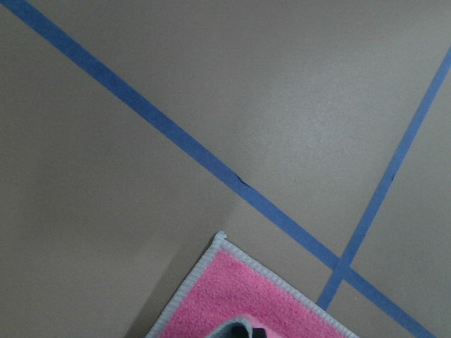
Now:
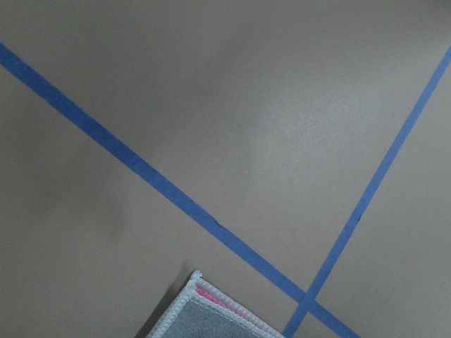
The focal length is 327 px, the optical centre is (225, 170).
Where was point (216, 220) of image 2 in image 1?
[239, 177]
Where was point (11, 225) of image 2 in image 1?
[17, 178]
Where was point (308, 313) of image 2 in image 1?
[343, 281]
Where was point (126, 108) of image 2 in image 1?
[138, 54]
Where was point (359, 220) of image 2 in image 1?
[392, 180]
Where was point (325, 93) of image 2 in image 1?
[349, 44]
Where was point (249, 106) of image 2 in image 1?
[269, 55]
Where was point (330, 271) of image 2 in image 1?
[365, 235]
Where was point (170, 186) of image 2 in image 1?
[188, 139]
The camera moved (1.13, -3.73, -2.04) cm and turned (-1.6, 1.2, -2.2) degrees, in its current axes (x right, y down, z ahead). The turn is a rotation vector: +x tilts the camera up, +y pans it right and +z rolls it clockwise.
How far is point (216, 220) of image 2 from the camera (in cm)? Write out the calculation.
Match in image 1: (239, 177)
Lens distortion: small
With the camera's turn undone = (239, 177) rotated by (1.6, -1.2, 2.2) degrees = (232, 168)
Shift in y = 168 - 220 = -52 px
Pixels from centre = 168 - 170 = -2 px
Depth = (focal length × move down - pixels from centre × move ahead) / shift = (327 × (-3.73) - (-2) × (-2.04)) / (-52) = (-1219.71 - 4.08) / (-52) = -1223.79 / (-52) = 23.5 cm
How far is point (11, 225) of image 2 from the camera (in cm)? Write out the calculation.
Match in image 1: (17, 178)
Lens distortion: small
With the camera's turn undone = (17, 178) rotated by (1.6, -1.2, 2.2) degrees = (7, 161)
Shift in y = 161 - 225 = -64 px
Pixels from centre = 161 - 170 = -9 px
Depth = (focal length × move down - pixels from centre × move ahead) / shift = (327 × (-3.73) - (-9) × (-2.04)) / (-64) = (-1219.71 - 18.36) / (-64) = -1238.07 / (-64) = 19.3 cm
